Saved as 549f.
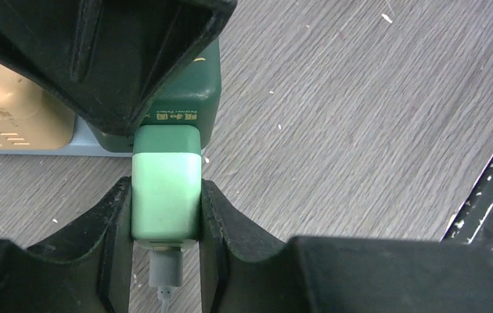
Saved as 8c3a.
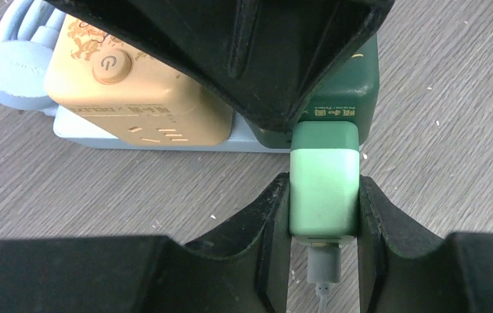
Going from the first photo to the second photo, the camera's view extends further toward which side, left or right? Left.
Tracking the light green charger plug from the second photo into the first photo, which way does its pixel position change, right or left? Left.
